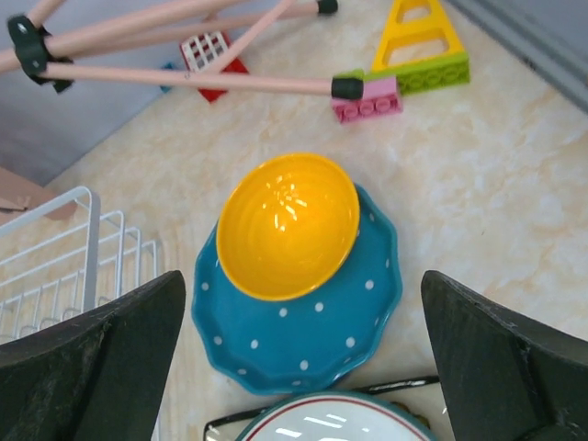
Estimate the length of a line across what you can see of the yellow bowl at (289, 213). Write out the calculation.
True span ≈ 12.7 cm
Opposite edges: (232, 283), (344, 171)
Apparent span = √((344 - 232)² + (283 - 171)²) = 158 px
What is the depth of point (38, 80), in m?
0.380
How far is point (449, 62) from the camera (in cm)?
35.3
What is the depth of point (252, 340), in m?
0.348
